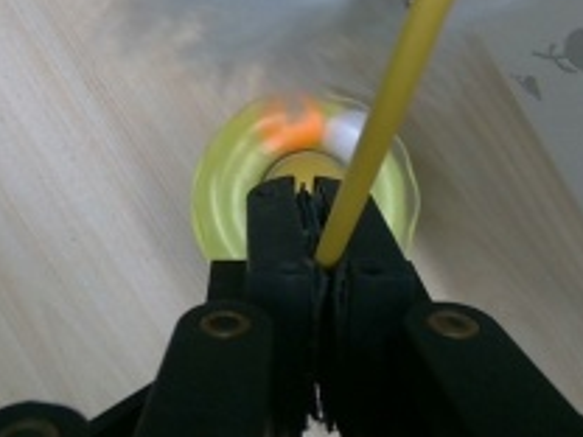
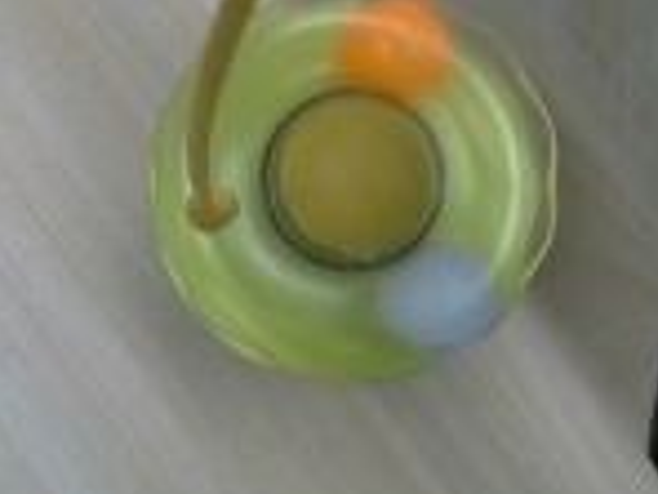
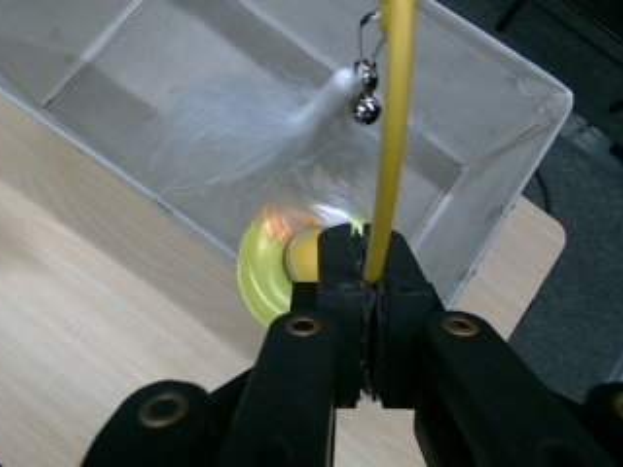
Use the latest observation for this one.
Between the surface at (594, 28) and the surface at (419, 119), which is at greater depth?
surface at (594, 28)

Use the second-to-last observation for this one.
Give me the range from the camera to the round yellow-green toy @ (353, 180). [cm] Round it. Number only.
20

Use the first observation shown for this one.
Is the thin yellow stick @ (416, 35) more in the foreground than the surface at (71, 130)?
Yes.

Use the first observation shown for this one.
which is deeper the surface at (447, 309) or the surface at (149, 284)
surface at (149, 284)

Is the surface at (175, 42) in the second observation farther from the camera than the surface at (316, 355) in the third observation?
Yes.

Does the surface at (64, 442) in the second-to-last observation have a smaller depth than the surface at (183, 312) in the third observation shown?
Yes.

